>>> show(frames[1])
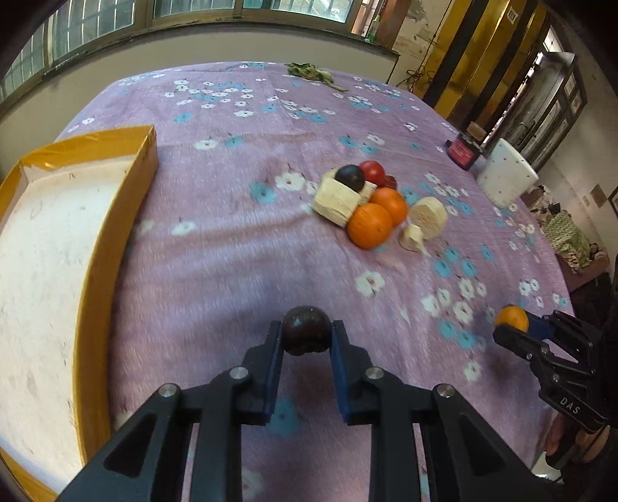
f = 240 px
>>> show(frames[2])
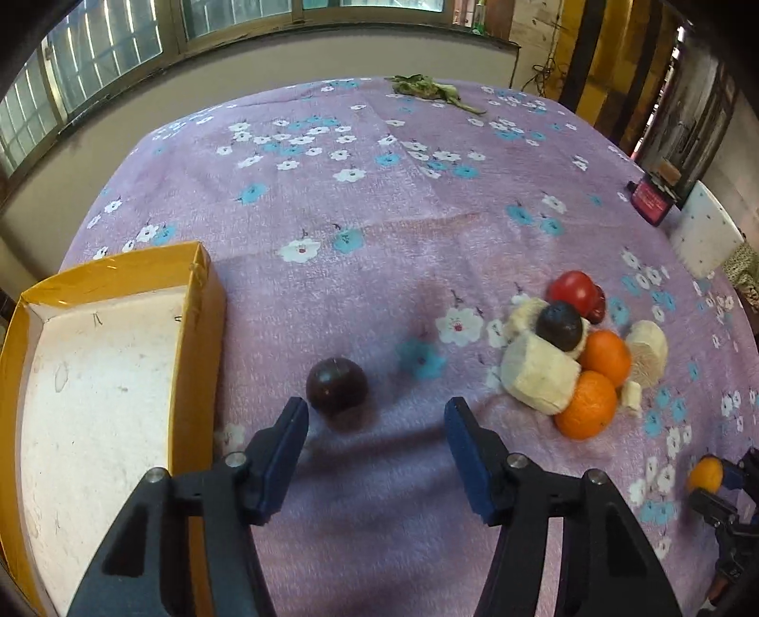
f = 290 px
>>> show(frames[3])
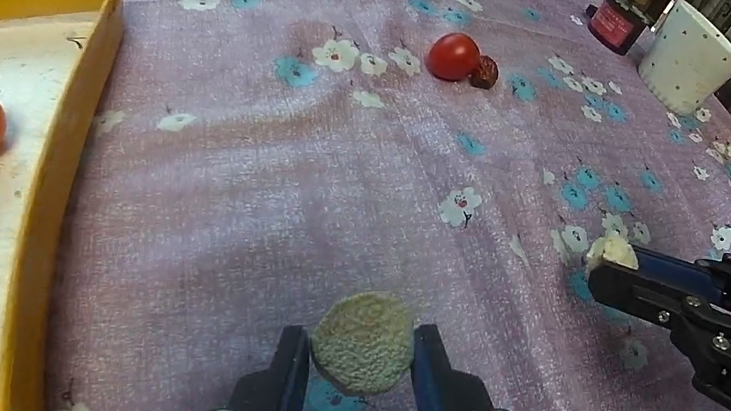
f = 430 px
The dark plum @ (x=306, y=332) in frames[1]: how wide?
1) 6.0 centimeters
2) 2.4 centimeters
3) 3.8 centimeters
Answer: 2) 2.4 centimeters
